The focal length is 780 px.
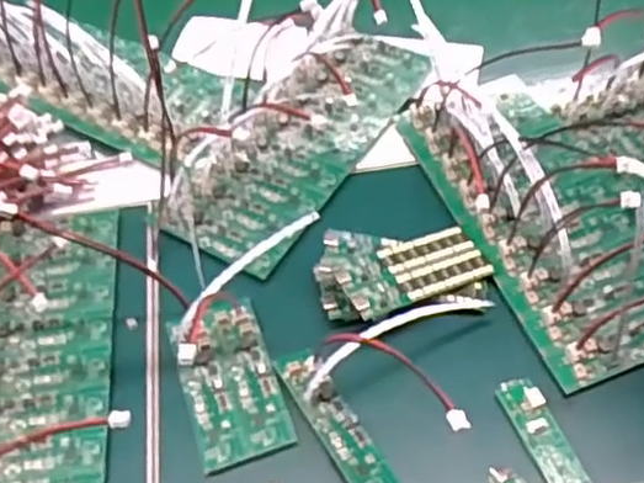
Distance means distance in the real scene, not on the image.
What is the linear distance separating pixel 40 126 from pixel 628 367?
1.119 feet

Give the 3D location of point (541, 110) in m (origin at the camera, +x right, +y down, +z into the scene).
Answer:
(0.130, -0.078, 0.468)

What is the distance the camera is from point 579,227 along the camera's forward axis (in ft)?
1.371

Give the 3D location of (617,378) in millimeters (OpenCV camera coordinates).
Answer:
(139, 64, 370)

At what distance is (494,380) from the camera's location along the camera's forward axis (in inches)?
14.74

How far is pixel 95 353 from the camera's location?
39.5 cm

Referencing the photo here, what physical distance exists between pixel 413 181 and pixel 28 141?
0.723 feet

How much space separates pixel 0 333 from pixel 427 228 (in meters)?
0.234

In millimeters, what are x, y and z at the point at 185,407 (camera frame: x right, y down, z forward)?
(-65, 79, 374)

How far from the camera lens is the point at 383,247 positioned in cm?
40.7

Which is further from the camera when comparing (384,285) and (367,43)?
(367,43)

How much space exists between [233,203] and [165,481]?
0.157 metres

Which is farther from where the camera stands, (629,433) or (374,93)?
(374,93)

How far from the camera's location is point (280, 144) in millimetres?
467

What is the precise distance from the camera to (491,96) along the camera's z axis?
1.568 ft

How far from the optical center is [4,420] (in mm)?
376

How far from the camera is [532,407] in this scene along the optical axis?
14.12 inches

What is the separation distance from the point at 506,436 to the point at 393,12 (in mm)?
288

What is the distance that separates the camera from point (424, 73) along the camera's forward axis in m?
0.498

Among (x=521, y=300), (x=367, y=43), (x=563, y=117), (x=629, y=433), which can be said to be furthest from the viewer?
(x=367, y=43)

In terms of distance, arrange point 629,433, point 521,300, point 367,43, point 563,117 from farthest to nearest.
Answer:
1. point 367,43
2. point 563,117
3. point 521,300
4. point 629,433

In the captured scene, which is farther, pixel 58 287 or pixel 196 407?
pixel 58 287

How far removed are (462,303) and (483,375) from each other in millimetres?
37
